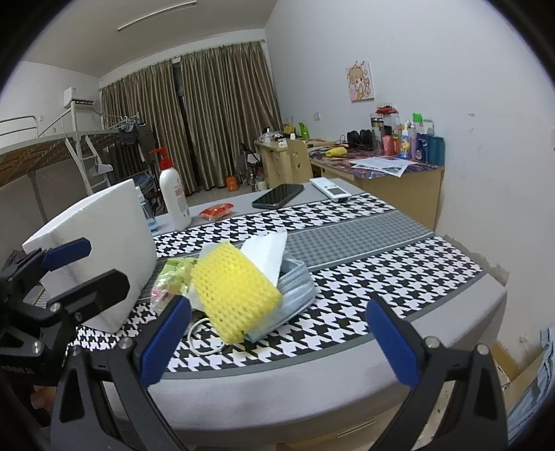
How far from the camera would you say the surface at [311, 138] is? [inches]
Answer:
94.8 inches
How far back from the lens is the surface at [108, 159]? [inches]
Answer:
114.5 inches
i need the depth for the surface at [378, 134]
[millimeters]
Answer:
1017 millimeters
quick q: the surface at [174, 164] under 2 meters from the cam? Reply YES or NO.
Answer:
NO
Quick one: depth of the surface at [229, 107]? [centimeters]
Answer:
322.9 centimeters
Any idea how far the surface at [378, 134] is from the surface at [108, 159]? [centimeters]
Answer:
435.4 centimeters
